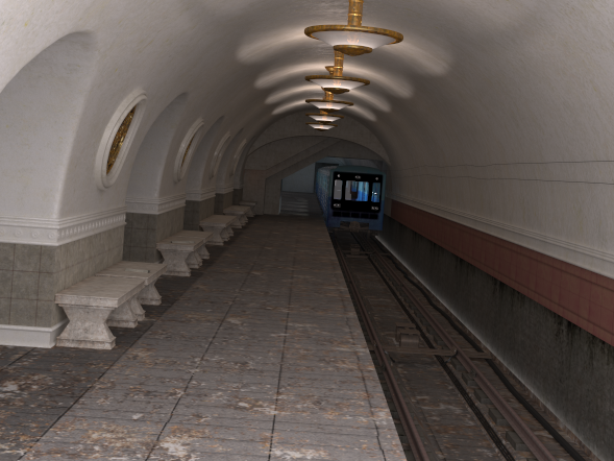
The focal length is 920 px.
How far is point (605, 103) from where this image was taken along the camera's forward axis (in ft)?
28.7

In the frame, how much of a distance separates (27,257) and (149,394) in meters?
2.27

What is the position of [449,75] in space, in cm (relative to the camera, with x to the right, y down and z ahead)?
(220, -238, 1410)

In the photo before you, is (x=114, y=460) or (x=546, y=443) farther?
(x=546, y=443)

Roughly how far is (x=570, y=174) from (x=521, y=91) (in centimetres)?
123

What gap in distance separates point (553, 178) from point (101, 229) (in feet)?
18.4

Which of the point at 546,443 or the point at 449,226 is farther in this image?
the point at 449,226

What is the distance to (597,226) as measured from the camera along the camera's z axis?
1008 cm

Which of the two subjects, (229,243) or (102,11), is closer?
(102,11)

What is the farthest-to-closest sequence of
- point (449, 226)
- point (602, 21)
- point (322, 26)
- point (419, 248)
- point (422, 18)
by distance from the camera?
point (419, 248)
point (449, 226)
point (422, 18)
point (322, 26)
point (602, 21)

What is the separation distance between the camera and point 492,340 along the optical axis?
51.7 ft

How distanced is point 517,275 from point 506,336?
1.40 metres

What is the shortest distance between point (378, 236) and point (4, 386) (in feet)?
109

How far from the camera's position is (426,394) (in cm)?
1303

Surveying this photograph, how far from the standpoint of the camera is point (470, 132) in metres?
16.0

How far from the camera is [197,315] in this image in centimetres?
1138

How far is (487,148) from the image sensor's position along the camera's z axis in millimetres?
15212

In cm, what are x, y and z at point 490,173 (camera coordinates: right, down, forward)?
(311, -96, 1559)

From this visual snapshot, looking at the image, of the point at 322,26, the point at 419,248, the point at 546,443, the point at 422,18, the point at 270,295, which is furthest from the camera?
the point at 419,248

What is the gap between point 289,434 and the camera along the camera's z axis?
21.8 feet

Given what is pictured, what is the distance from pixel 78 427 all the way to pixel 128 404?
27.7 inches

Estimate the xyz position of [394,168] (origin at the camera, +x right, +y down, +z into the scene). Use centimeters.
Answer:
(308, -218, 3234)

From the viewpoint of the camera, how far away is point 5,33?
19.1 ft
